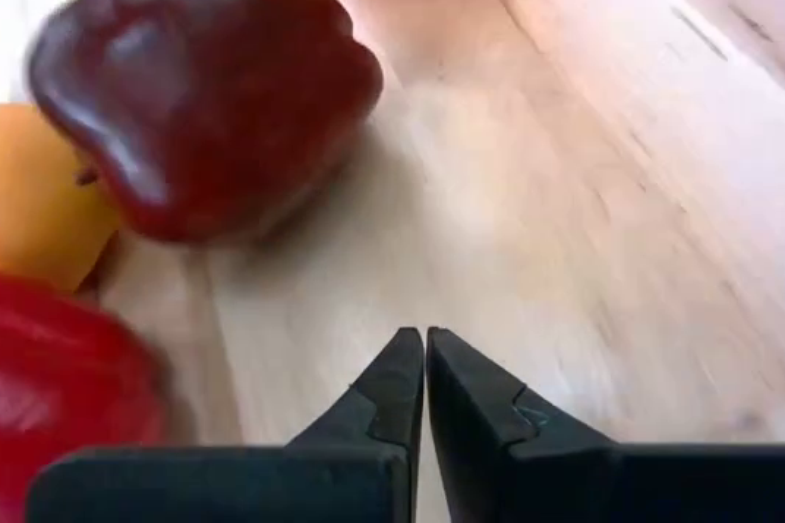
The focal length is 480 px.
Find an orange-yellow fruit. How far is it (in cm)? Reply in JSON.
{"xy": [3, 214], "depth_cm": 13.2}
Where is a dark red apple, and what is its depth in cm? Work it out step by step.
Pixel: (208, 91)
Endpoints: (50, 118), (365, 118)
Size in pixels = 365 - 50 = 315 px
Real size ~ 7.6 cm
Distance = focal length * real size / size in pixels = 480 * 7.6 / 315 = 11.6 cm
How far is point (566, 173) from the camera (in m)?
0.138
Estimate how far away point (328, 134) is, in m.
0.124
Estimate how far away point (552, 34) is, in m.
0.158
